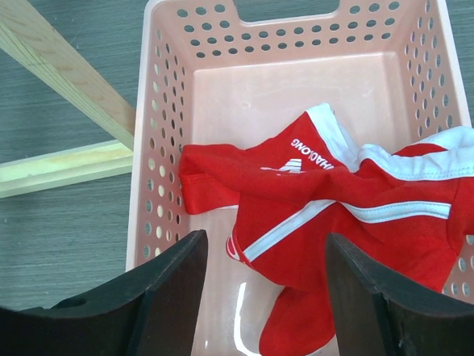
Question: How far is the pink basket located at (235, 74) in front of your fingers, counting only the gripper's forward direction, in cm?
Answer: 21.7 cm from the fingertips.

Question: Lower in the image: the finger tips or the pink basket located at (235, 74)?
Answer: The finger tips are lower in the image.

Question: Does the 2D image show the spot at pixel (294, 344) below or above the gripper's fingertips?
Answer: The spot at pixel (294, 344) appears below the gripper's fingertips in the 2D image.

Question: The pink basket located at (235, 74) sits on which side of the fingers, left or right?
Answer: For the pink basket located at (235, 74), it's left.

